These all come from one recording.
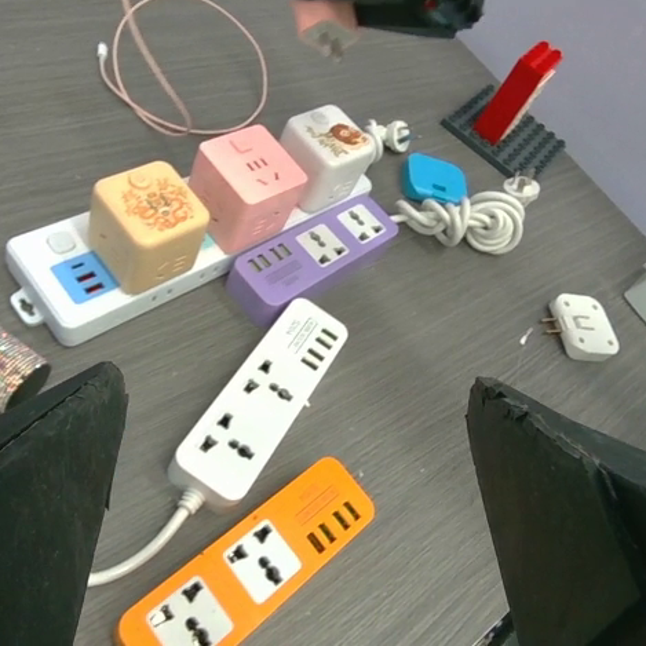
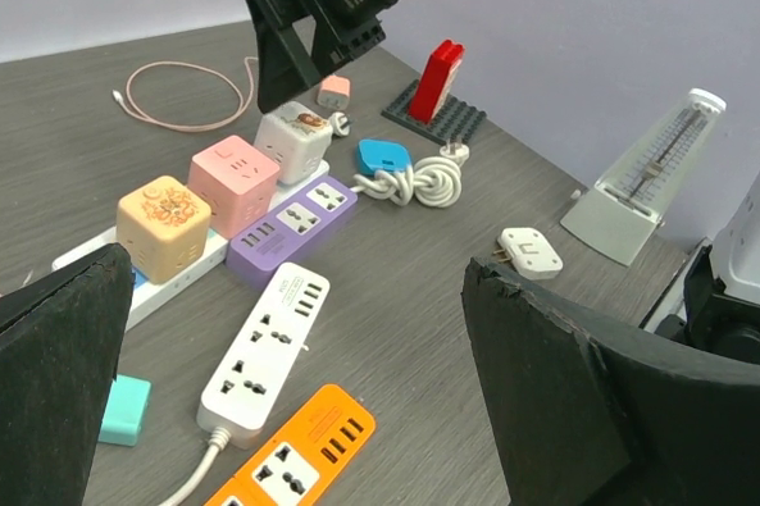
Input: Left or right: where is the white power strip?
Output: left
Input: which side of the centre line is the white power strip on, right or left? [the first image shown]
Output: left
